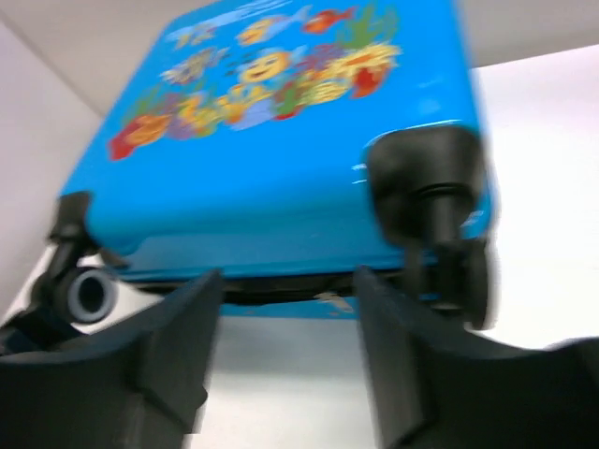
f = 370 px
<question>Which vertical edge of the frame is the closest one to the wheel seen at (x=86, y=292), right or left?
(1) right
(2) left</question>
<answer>(2)</answer>
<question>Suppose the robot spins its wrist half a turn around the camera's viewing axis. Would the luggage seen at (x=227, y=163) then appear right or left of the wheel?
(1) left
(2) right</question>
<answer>(1)</answer>
